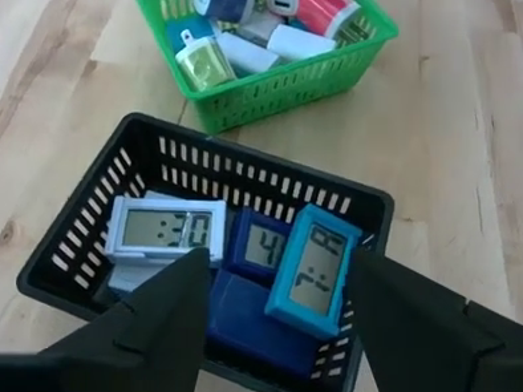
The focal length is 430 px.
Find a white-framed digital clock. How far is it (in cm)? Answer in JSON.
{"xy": [161, 227], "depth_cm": 23.4}
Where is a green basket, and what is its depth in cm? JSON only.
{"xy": [263, 95], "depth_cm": 29.0}
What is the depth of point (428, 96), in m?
0.334
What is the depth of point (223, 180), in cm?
25.3
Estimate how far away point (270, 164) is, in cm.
23.2
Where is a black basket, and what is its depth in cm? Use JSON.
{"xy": [161, 157], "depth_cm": 25.8}
